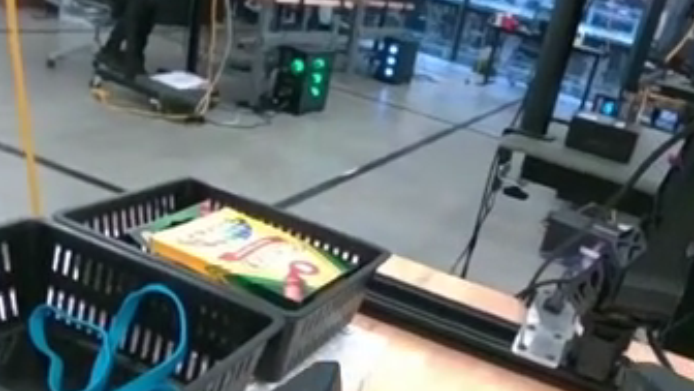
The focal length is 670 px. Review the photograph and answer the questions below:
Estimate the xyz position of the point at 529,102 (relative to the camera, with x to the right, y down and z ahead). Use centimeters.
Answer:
(30.3, -15.2, 109.5)

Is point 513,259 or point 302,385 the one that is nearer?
point 302,385

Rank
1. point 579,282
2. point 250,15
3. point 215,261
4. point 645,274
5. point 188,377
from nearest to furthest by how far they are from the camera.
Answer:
point 188,377 < point 215,261 < point 645,274 < point 579,282 < point 250,15

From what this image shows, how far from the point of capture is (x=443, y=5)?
18.147 ft

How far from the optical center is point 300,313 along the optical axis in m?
0.318

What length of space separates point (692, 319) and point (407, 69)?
198.77 inches

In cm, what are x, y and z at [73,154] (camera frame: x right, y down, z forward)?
(-129.0, -18.4, 338.9)

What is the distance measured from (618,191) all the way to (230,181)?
2697mm

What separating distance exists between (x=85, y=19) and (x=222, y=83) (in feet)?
5.366

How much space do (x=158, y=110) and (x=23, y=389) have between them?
4176 millimetres

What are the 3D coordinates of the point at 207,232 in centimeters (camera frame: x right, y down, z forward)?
(-7.9, 2.3, 40.0)

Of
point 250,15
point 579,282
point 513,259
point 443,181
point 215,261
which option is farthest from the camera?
point 250,15

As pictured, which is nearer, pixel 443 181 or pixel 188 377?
pixel 188 377

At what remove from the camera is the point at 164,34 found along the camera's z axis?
5056 mm

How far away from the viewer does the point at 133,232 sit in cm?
39.3

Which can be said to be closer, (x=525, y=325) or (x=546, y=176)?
(x=525, y=325)

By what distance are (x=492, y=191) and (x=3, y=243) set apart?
3.041 ft

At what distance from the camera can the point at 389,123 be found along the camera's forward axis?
5.148 metres

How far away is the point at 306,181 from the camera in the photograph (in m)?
3.629

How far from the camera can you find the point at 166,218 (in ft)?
1.356

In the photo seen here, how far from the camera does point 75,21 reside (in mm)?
5787

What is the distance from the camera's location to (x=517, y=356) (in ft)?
2.148

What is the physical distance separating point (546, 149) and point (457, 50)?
4.729m
